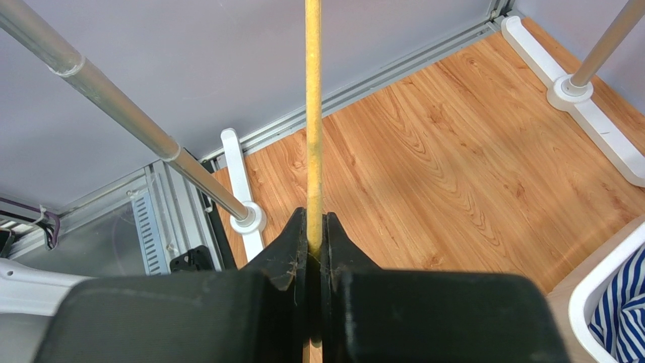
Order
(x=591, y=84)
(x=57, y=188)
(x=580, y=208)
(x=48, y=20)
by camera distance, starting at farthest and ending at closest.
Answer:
(x=57, y=188) → (x=591, y=84) → (x=580, y=208) → (x=48, y=20)

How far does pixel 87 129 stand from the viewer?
1.726ft

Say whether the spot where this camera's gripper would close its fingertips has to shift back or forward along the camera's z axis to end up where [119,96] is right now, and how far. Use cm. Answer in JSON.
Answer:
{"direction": "forward", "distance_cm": 10.6}

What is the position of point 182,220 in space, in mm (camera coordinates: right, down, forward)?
(-251, 74, 598)

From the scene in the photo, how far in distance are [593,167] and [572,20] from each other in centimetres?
27.2

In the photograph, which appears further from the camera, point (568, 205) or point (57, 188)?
point (57, 188)

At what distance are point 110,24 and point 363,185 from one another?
432 millimetres

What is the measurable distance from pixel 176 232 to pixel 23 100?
11.48 inches

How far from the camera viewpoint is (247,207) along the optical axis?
53.1cm

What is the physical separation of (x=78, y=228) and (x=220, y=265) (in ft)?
1.06

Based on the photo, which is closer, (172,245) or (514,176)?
(514,176)

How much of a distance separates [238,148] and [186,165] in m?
0.27

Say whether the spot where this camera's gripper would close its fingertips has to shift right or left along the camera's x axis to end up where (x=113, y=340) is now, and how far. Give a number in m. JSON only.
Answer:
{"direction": "left", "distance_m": 0.019}

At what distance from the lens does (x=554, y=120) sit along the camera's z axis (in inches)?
21.65

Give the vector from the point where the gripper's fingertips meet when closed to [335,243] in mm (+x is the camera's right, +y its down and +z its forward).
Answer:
(6, 2, -49)

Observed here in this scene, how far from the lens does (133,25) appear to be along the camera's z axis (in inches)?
16.75

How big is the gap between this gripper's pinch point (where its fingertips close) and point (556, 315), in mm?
352

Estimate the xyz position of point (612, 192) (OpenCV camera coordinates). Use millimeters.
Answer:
(448, 18, 489)

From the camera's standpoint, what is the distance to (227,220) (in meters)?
0.58

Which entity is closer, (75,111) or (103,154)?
(75,111)

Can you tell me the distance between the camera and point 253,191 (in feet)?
1.96

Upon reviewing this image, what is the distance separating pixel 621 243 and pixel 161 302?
1.392 feet

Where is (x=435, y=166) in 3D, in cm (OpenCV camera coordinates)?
(20.1, -2.4, 55.5)

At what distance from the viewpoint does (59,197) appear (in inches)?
24.62

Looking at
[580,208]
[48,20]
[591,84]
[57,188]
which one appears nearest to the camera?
[48,20]

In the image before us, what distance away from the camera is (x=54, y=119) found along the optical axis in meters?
0.49

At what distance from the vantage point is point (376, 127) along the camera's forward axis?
60.5cm
